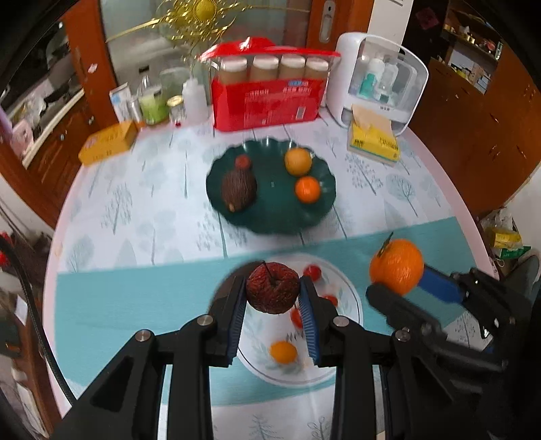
If the robot picked up the white plate @ (352, 305) and carried it to the dark red wrinkled fruit @ (272, 288), would that object end up farther from the camera or closer to it than where it started?
closer
Is the measured width of the dark red wrinkled fruit @ (272, 288) above 4 cm? Reply YES or NO.
NO
